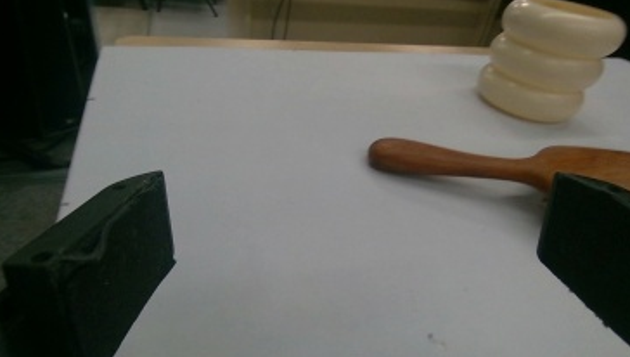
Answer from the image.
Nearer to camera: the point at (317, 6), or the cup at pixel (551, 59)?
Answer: the cup at pixel (551, 59)
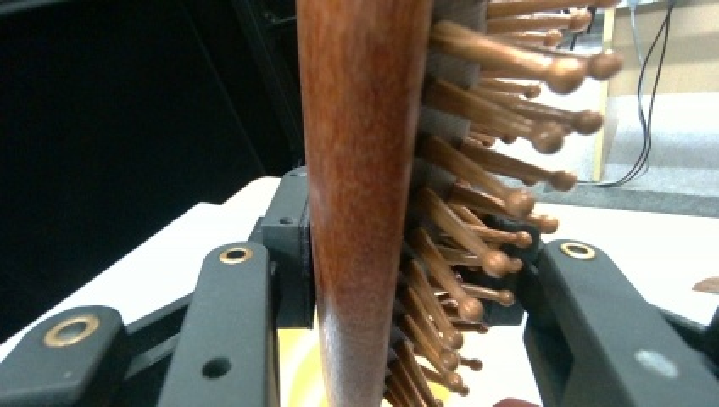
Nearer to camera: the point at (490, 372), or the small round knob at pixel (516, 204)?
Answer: the small round knob at pixel (516, 204)
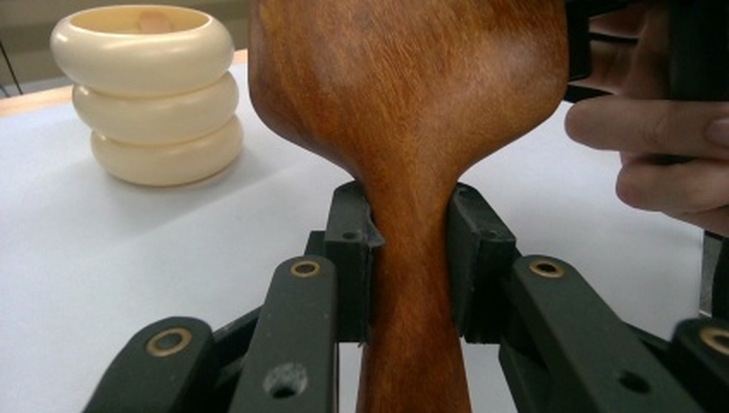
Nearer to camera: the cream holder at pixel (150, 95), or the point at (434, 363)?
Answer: the point at (434, 363)
